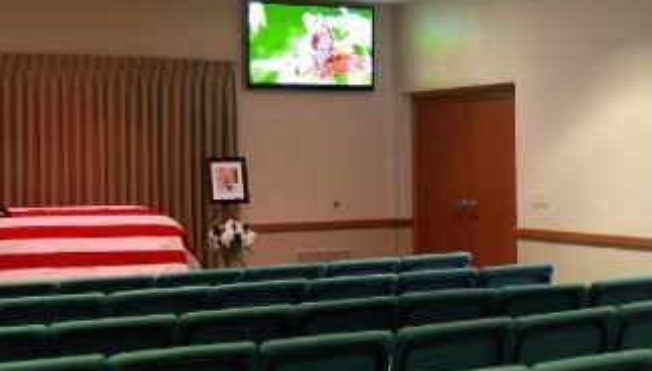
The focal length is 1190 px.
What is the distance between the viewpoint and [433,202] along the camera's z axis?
40.0 feet

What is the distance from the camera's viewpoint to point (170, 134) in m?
11.3

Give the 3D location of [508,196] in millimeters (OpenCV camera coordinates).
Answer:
(1728, 106, 11207)

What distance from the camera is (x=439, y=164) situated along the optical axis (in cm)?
1207

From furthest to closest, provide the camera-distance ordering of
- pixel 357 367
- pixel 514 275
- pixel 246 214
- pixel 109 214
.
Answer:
pixel 246 214, pixel 109 214, pixel 514 275, pixel 357 367

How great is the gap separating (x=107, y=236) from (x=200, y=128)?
217 centimetres

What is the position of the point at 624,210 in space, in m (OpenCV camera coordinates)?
(2.44, 0.20, 9.61)

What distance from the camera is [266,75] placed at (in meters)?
11.7

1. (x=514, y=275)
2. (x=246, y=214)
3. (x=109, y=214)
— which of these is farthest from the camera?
(x=246, y=214)

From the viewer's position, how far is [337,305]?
5.61 meters

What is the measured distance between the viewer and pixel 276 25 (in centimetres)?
1174

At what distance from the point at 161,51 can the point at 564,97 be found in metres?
3.77

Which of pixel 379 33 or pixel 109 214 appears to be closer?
pixel 109 214

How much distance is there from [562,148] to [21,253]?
4.63 m

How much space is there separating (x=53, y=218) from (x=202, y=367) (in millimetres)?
5625

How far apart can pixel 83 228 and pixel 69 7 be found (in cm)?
243

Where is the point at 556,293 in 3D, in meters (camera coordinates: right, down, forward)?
(1.21, 0.56, 6.16)

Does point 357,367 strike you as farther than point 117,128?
No

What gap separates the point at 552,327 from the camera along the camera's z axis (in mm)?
4978

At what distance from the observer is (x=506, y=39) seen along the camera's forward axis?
10.9 m

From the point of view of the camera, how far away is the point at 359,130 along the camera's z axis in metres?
12.3

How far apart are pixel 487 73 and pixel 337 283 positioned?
480cm
